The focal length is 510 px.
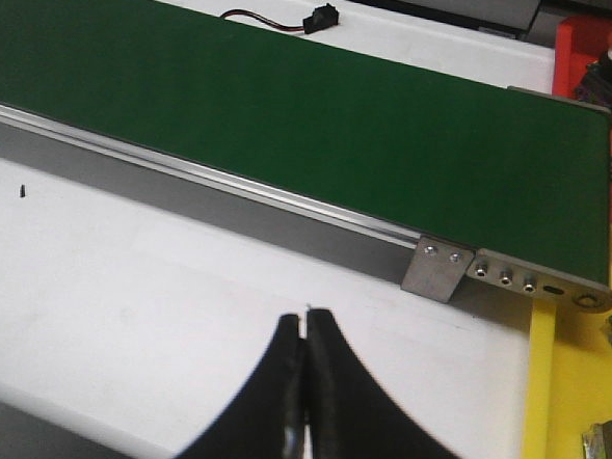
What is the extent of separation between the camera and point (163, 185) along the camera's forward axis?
412 mm

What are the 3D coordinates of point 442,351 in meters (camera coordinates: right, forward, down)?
(0.090, 0.345, 0.081)

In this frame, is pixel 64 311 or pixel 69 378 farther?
pixel 64 311

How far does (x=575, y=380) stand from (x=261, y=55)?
0.317 meters

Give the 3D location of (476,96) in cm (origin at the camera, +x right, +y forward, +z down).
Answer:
(12.7, 38.2, -10.0)

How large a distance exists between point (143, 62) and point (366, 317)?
9.91 inches

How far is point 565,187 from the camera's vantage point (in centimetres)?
33.8

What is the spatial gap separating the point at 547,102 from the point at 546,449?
237 mm

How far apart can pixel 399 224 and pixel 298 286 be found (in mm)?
92

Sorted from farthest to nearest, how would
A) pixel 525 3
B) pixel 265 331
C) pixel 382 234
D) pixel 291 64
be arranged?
pixel 525 3 → pixel 291 64 → pixel 265 331 → pixel 382 234

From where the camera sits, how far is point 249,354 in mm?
339

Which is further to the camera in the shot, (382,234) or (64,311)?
(64,311)

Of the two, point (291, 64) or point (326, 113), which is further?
point (291, 64)

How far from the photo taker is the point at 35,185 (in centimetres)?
40.7

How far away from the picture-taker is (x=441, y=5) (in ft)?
1.772

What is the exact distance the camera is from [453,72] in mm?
501

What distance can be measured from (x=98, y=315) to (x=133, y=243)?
0.192 feet

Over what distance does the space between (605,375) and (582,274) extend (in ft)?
0.279

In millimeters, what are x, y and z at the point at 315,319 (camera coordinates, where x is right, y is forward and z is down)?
(2, 109, 19)

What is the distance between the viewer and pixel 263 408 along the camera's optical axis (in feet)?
0.250

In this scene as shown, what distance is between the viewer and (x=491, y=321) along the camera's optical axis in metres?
0.359

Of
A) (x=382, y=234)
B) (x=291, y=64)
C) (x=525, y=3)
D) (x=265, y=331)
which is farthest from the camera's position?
(x=525, y=3)

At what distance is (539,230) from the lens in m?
0.319
